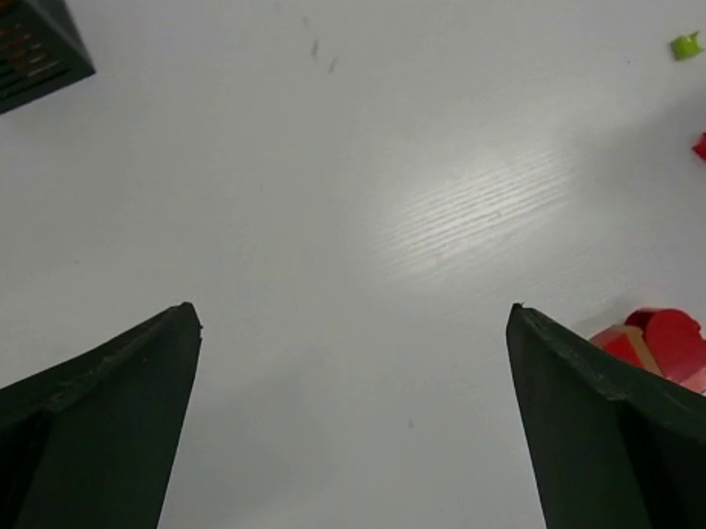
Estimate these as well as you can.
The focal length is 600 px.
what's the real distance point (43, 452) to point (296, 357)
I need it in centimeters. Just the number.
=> 33.4
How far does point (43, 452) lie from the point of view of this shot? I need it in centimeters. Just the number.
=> 8.4
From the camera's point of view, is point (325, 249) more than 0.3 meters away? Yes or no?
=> Yes
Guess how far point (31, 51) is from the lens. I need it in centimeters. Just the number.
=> 35.9
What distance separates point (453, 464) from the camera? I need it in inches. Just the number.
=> 16.5
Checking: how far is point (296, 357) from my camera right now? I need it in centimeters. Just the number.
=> 41.6
